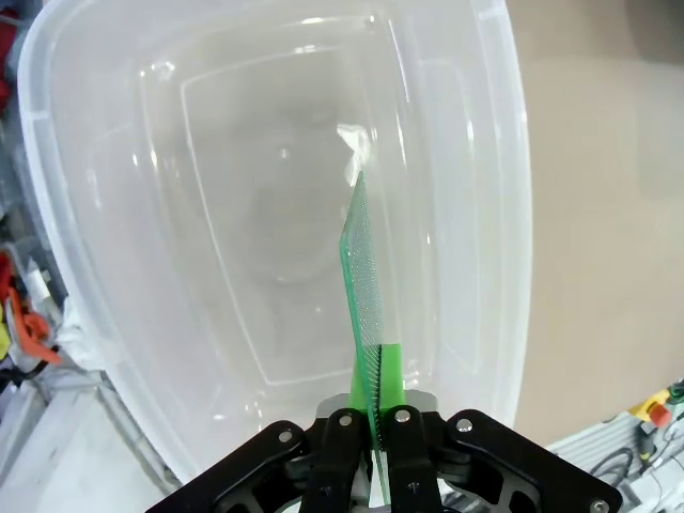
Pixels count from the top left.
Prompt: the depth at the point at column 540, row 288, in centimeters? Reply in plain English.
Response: The point at column 540, row 288 has a depth from the camera of 29.6 cm.

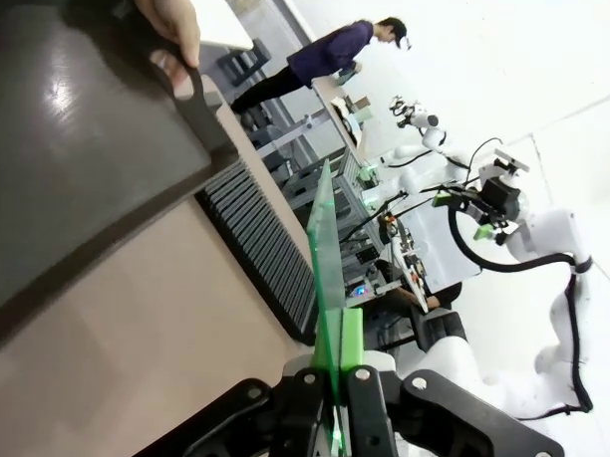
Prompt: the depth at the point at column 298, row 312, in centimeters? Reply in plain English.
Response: The point at column 298, row 312 has a depth from the camera of 63.8 cm.

